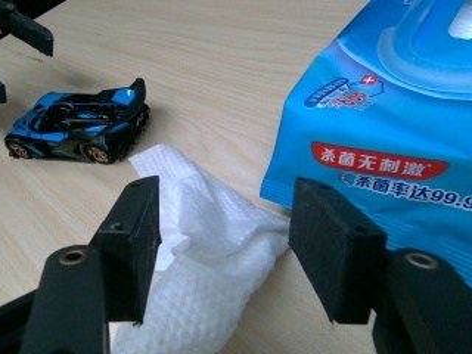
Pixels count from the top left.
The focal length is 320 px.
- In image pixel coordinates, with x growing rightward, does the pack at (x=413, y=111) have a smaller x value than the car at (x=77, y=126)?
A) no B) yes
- A) no
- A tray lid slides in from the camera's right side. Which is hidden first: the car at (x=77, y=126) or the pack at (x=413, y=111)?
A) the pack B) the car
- A) the pack
